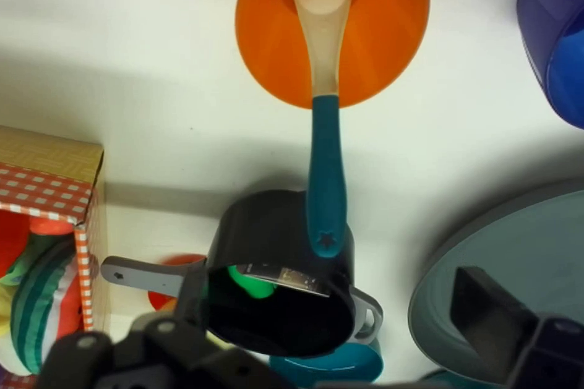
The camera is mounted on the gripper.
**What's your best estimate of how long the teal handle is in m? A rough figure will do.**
Roughly 0.07 m.

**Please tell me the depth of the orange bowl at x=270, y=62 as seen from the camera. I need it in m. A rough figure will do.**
Roughly 0.22 m.

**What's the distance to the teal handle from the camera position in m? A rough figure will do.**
Roughly 0.20 m.

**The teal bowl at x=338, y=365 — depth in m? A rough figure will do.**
Roughly 0.50 m.

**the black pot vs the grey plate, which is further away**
The grey plate.

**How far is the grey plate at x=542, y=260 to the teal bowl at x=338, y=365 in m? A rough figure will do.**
Roughly 0.23 m.

